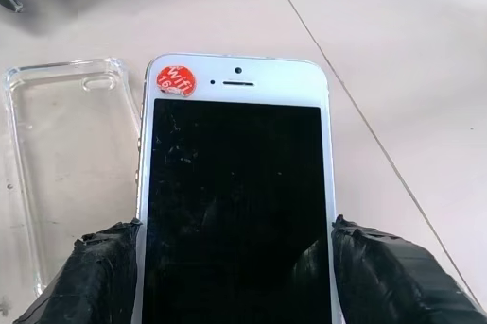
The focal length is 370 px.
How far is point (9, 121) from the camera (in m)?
0.164
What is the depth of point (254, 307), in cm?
9.5
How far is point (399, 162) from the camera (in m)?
0.192
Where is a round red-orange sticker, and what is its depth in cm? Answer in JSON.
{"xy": [175, 79], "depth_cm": 11.8}
